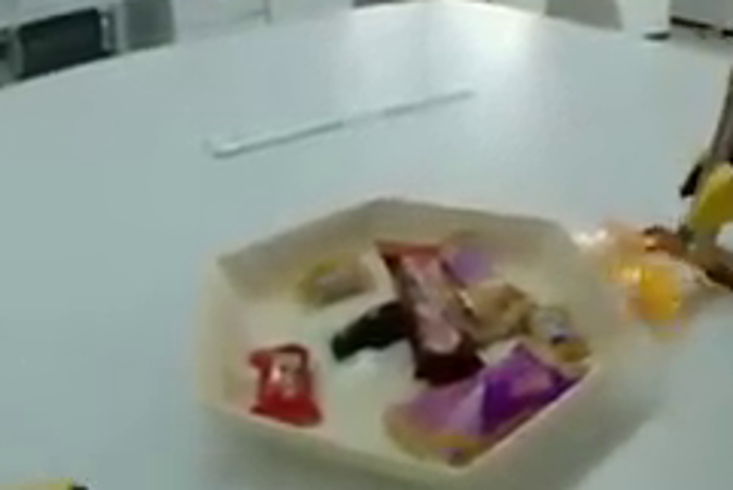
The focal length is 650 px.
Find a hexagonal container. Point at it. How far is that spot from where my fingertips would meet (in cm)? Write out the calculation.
Where the fingertips would meet: pixel (450, 468), depth ≈ 12.4 cm
Hexagonal container: pixel (250, 308), depth ≈ 33.5 cm
Forward = object depth - fingertip depth = 33.5 - 12.4 = 21.1 cm
Right of the fingertips ≈ -11.3 cm
Down from the fingertips ≈ -0.2 cm
Straight-line distance = √(forward² + right² + down²) = √(21.1² + (-11.3)² + (-0.2)²) = 23.9 cm
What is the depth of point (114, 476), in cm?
23.4
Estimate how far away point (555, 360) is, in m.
0.294
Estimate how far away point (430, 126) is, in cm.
62.4
